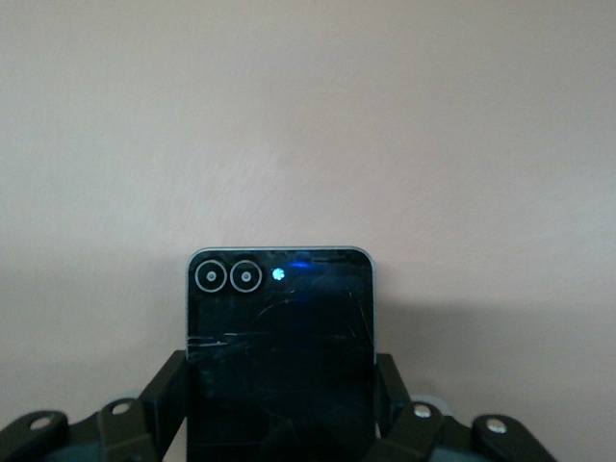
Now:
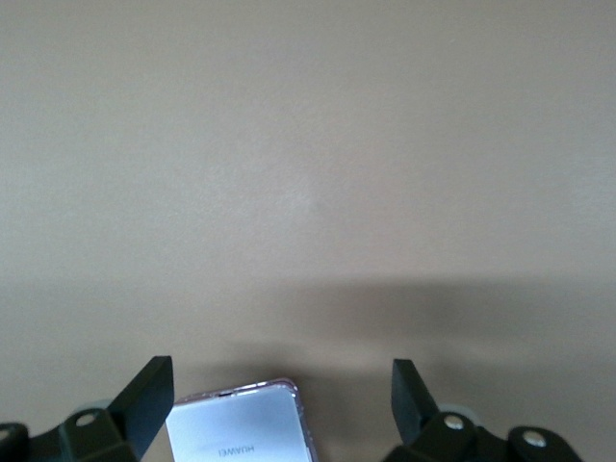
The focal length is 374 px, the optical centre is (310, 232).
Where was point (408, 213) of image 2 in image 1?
[391, 176]
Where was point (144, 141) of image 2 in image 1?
[92, 65]
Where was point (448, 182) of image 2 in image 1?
[437, 146]
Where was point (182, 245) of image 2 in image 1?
[124, 191]
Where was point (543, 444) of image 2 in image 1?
on the gripper
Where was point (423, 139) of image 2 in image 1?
[413, 96]
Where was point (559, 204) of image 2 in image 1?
[555, 181]
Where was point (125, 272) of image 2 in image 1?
[50, 217]
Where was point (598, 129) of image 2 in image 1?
[600, 105]
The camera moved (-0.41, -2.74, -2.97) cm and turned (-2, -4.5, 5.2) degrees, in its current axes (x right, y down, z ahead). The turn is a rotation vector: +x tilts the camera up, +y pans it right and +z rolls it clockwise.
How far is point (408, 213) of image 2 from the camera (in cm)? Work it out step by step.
Match in image 1: (391, 176)
Lens distortion: small
With the camera's turn undone = (391, 176) rotated by (2, 4.5, -5.2) degrees = (417, 153)
Parallax in y = 153 - 213 = -60 px
Pixels from centre = 153 - 232 = -79 px
Depth = (focal length * move down - pixels from centre * move ahead) / parallax = (374 * (-2.74) - (-79) * (-2.97)) / (-60) = (-1024.76 - 234.63) / (-60) = -1259.39 / (-60) = 21.0 cm
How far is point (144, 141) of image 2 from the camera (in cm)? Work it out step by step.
Match in image 1: (92, 65)
Lens distortion: small
With the camera's turn undone = (92, 65) rotated by (2, 4.5, -5.2) degrees = (113, 75)
Parallax in y = 75 - 141 = -66 px
Pixels from centre = 75 - 232 = -157 px
Depth = (focal length * move down - pixels from centre * move ahead) / parallax = (374 * (-2.74) - (-157) * (-2.97)) / (-66) = (-1024.76 - 466.29) / (-66) = -1491.05 / (-66) = 22.6 cm
